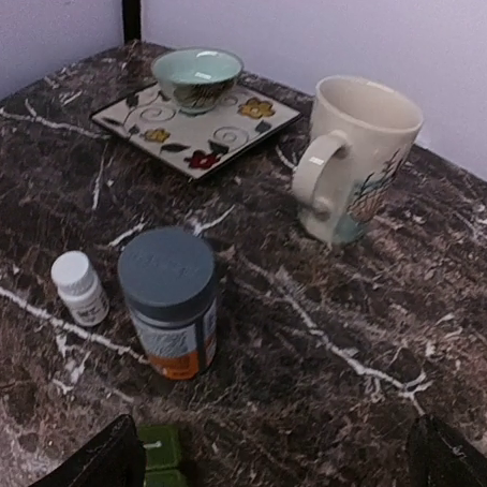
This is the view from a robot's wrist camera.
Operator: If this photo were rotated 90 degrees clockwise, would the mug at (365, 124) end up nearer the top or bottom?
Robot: Bottom
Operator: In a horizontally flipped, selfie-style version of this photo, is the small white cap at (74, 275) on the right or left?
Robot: Right
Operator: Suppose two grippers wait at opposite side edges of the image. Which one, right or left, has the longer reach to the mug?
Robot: Left
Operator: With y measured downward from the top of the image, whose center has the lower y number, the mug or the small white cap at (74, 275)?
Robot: The mug
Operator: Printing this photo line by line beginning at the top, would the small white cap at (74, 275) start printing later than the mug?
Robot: Yes
